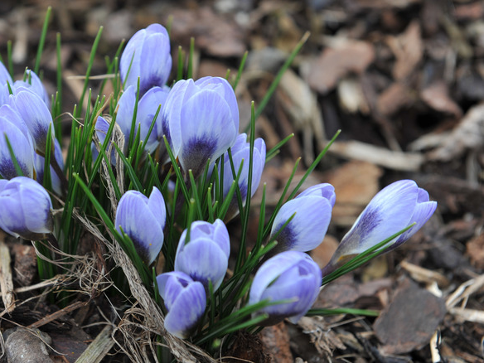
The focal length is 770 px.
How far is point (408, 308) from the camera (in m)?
0.291
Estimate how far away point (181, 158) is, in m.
0.229
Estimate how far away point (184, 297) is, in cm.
20.1
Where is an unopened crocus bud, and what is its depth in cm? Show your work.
Position in the image: (385, 220)
Edges: (323, 268), (427, 191)
Size in the image = √((427 - 323)² + (268 - 191)²) = 129 px
True size ≈ 3.8 cm
Depth = focal length · true size / size in the image = 770 · 3.8 / 129 = 22.7 cm
